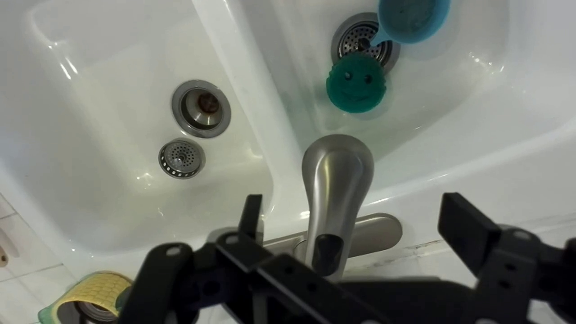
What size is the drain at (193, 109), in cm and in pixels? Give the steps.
Physical size ≈ 11.1 cm
Opposite edges: (172, 109), (230, 109)
Size in pixels = 230 - 172 = 58 px
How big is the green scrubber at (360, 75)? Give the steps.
Physical size ≈ 9.5 cm
Opposite edges: (343, 110), (370, 56)
Size in pixels = √((370 - 343)² + (110 - 56)²) = 60 px
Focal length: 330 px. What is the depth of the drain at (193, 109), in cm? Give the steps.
Distance = focal length · physical size / size in pixels = 330 · 11.1 / 58 = 63.2 cm
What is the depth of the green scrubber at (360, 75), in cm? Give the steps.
Distance = focal length · physical size / size in pixels = 330 · 9.5 / 60 = 52.2 cm
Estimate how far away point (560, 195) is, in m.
0.421
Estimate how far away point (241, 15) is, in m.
0.391
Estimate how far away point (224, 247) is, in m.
0.111
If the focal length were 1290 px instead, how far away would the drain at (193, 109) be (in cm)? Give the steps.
Distance = focal length · physical size / size in pixels = 1290 · 11.1 / 58 = 246.9 cm
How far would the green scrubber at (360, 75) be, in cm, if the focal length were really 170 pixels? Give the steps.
Distance = focal length · physical size / size in pixels = 170 · 9.5 / 60 = 26.9 cm
